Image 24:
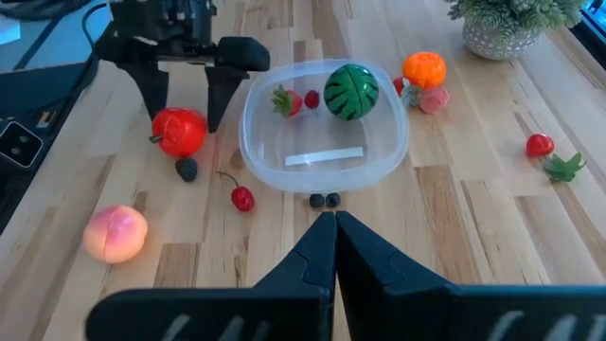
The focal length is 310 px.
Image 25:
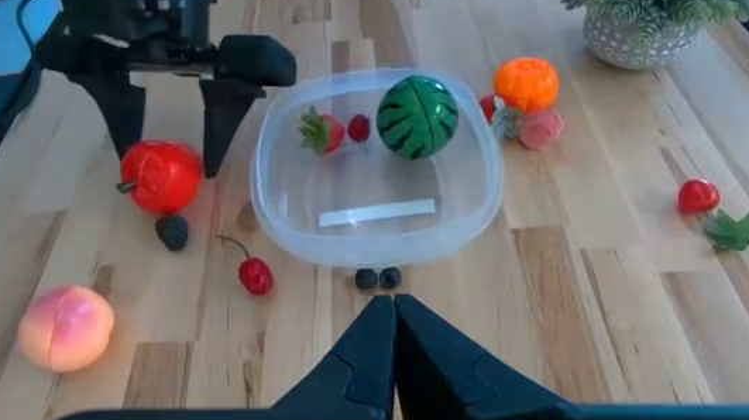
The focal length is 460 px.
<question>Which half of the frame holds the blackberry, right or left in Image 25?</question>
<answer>left</answer>
